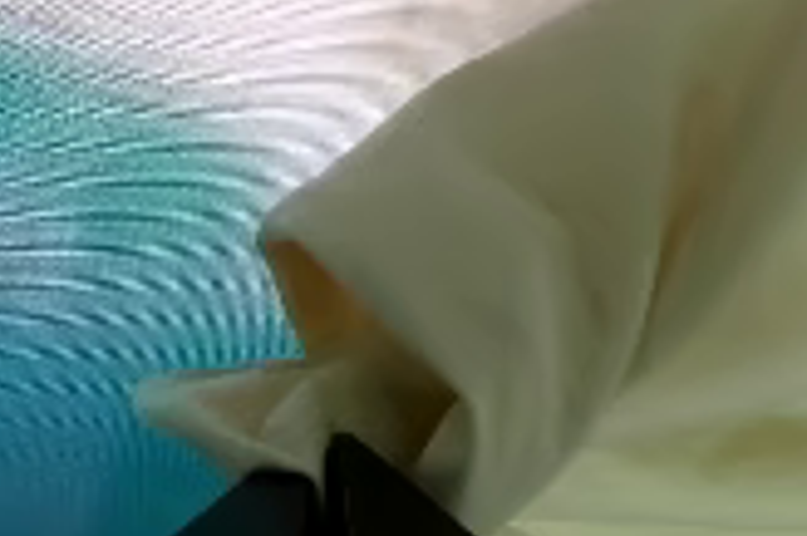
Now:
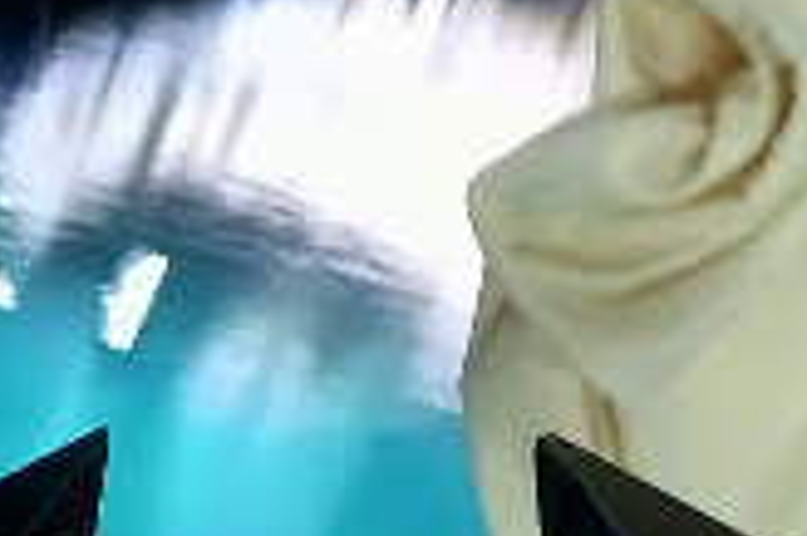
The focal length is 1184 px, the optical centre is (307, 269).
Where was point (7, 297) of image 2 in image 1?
out of view
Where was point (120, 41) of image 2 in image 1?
out of view
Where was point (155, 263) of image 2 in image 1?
out of view
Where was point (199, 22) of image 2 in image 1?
out of view
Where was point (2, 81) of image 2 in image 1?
out of view
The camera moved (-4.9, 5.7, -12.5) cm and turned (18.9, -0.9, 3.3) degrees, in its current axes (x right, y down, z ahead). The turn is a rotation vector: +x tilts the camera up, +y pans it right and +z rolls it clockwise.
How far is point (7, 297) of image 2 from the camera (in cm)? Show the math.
Same point in image 1: out of view, so can't triangulate
Depth ≈ 32.1 cm
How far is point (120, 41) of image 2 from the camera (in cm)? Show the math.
Same point in image 1: out of view, so can't triangulate
Depth ≈ 31.0 cm
